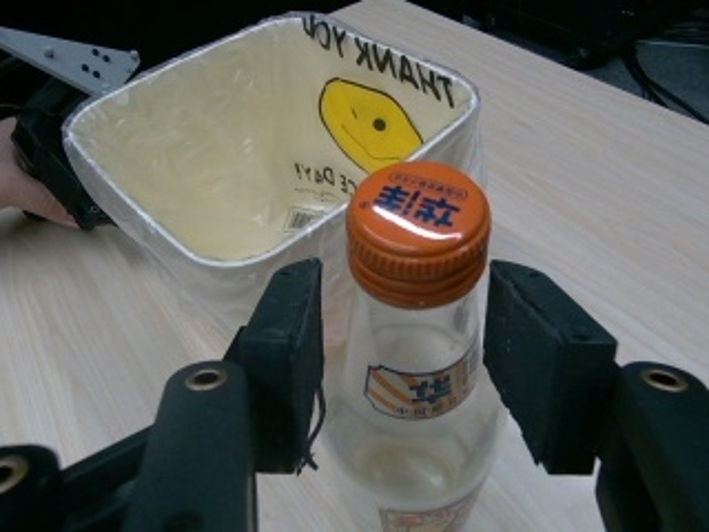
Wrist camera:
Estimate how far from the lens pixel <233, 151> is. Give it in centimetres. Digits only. 31.8
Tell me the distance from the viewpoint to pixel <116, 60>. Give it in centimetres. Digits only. 32.9
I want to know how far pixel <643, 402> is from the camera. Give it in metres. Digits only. 0.063
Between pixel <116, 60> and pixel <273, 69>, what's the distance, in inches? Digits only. 4.5
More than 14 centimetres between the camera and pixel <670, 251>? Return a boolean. true
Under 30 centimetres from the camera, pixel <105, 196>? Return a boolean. true
